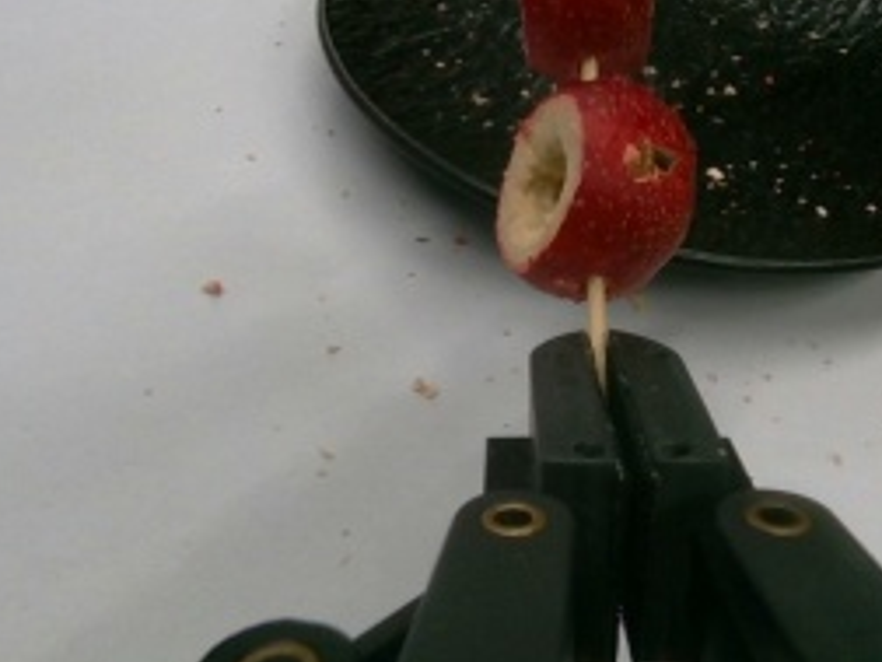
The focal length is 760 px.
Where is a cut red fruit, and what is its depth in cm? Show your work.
Pixel: (603, 166)
Edge pixels: (568, 294), (632, 83)
Apparent span = sqrt((632 - 568)^2 + (294 - 83)^2) = 220 px
Real span: about 2.6 cm
Distance = focal length * real span / apparent span = 760 * 2.6 / 220 = 9.0 cm
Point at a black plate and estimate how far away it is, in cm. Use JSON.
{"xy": [845, 99], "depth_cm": 23.7}
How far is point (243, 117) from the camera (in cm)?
21.1
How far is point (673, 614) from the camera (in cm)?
7.8
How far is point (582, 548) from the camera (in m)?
0.078
